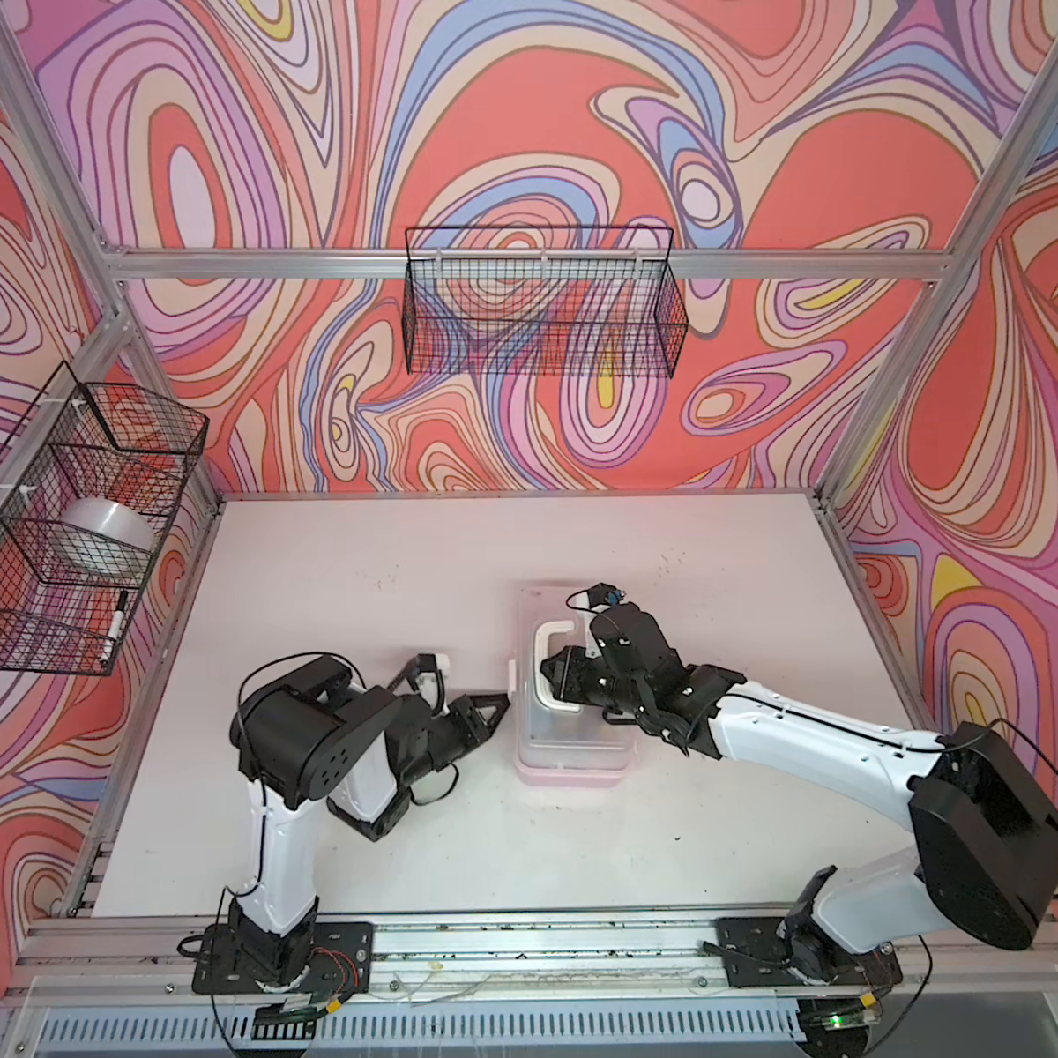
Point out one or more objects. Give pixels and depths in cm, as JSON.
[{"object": "grey duct tape roll", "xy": [118, 521], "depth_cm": 75.1}, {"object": "aluminium base rail", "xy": [468, 980], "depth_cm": 73.6}]
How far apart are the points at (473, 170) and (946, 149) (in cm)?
61.1
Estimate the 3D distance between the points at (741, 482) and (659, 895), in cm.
80.4
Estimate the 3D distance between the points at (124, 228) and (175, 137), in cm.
14.9
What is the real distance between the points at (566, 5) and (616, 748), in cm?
87.4
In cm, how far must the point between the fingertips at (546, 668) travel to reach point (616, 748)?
13.6
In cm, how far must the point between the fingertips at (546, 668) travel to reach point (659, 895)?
30.7
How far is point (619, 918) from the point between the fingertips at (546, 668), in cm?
31.0
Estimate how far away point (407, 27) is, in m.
0.749
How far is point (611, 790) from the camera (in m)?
0.874
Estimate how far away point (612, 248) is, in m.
0.941
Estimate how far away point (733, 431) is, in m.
1.184
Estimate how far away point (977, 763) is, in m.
0.478
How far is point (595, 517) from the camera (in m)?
1.254
